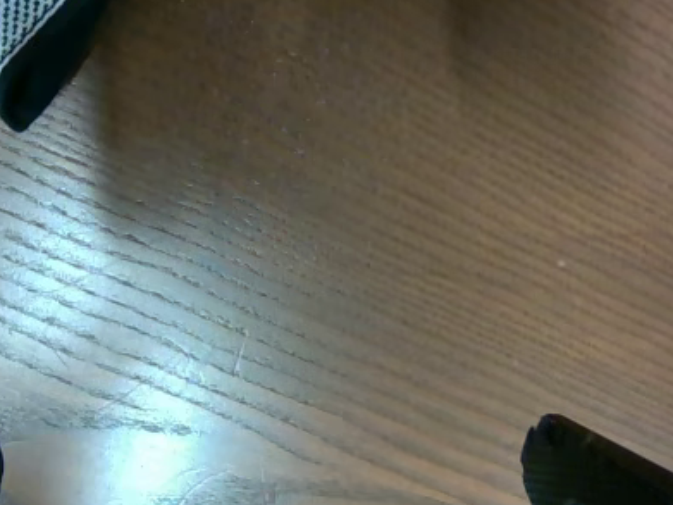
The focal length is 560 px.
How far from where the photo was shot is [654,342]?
216 mm

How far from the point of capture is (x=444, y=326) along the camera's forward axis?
19.2 centimetres

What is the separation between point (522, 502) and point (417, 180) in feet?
0.461

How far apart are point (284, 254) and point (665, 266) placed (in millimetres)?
132

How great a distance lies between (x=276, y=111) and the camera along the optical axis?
0.155 meters

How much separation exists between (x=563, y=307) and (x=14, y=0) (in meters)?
0.184

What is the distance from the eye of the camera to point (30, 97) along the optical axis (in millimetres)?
121

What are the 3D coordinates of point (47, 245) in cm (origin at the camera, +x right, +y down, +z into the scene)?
(-8.3, -0.2, 15.1)

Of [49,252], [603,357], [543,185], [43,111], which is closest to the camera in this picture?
[43,111]

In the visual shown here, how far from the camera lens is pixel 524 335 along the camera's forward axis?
0.660 feet

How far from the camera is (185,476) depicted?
189 mm

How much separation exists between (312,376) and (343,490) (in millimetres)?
51

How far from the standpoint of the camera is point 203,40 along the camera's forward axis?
0.473 feet

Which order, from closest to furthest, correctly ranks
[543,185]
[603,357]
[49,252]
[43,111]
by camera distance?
[43,111], [49,252], [543,185], [603,357]

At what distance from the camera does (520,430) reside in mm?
216

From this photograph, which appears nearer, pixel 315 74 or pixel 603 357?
pixel 315 74

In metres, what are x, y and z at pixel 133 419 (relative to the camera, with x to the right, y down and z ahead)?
(-0.067, 0.055, 0.177)

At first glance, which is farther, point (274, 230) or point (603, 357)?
point (603, 357)

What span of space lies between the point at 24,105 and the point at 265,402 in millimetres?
117

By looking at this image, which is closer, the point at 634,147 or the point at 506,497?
the point at 634,147

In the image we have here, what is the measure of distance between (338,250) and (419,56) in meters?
0.060

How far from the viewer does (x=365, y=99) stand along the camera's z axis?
16.0 cm

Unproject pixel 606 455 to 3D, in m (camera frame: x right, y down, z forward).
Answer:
(0.037, 0.028, 0.083)
